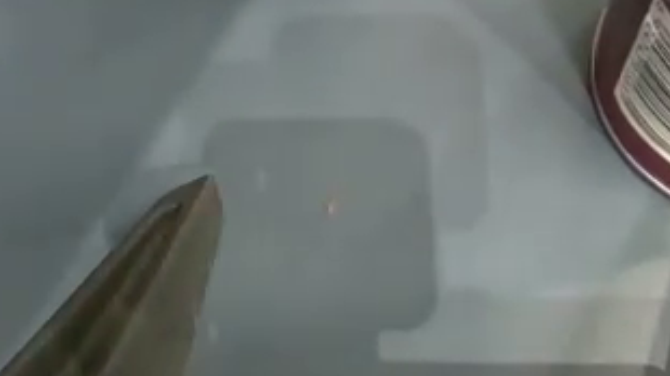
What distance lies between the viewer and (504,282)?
13.7 cm

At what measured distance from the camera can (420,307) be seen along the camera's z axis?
0.139m

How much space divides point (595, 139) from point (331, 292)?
6.4 centimetres

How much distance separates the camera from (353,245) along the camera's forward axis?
14.7 cm

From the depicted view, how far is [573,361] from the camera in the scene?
0.128 m

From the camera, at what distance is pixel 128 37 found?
178 mm

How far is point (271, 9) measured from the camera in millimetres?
173

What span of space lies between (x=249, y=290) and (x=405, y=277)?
1.26 inches

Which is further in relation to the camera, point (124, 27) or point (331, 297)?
point (124, 27)

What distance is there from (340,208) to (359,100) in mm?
26

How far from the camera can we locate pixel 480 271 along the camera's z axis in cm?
13.9

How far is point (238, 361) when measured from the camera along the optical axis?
14.3 centimetres

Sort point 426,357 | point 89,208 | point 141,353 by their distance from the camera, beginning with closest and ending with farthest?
point 141,353 → point 426,357 → point 89,208

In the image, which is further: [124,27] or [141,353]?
[124,27]

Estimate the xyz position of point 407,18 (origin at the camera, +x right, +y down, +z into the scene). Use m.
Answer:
(0.017, -0.038, 0.164)

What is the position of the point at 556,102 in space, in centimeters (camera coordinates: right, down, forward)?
(4.8, -1.8, 14.9)

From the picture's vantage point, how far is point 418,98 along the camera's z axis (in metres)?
0.156

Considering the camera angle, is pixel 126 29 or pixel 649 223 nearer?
pixel 649 223

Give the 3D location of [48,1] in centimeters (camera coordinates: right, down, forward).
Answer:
(-6.8, -4.5, 18.7)

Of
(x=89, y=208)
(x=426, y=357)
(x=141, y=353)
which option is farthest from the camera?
(x=89, y=208)

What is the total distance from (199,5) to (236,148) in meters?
0.040

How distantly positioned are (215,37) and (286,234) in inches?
2.08

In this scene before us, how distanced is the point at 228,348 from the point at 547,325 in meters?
0.064
